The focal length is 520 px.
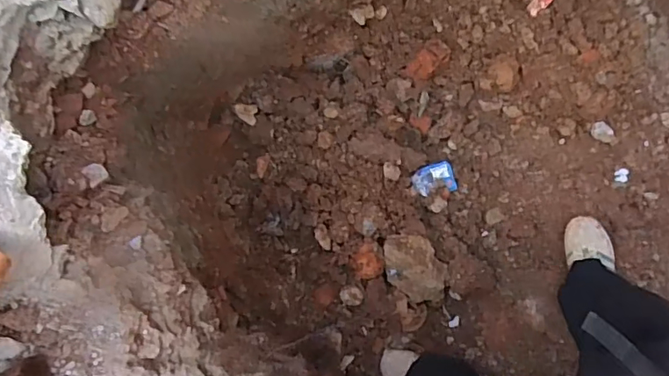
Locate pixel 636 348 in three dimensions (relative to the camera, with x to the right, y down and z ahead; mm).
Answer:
(331, 176, 569)

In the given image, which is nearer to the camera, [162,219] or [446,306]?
[162,219]

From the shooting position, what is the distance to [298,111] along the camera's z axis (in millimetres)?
1177

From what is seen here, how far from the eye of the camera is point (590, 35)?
117.1 cm

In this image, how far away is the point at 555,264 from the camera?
4.022 feet

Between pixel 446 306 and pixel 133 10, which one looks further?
pixel 446 306

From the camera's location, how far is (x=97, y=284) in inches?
27.86

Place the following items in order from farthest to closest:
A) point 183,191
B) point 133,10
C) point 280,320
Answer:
1. point 280,320
2. point 183,191
3. point 133,10

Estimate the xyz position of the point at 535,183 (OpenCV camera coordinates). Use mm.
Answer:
(477, -11, 1229)

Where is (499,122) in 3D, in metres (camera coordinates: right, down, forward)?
(0.396, -0.157, 1.248)

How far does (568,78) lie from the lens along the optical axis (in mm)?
1209

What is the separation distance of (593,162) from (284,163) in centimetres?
71.5

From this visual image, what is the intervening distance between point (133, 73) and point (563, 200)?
96.7cm

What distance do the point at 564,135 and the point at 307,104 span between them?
23.40 inches

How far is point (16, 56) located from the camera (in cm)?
72.4

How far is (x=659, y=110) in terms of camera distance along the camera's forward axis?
116.5 cm

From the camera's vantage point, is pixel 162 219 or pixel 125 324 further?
pixel 162 219

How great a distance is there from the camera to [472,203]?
4.074 ft

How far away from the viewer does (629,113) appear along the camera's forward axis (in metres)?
1.184

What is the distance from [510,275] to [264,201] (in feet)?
2.032

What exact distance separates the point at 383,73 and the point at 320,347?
641 millimetres

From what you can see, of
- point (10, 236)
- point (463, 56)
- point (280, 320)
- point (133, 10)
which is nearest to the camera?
point (10, 236)

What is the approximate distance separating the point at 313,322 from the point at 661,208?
0.838 meters
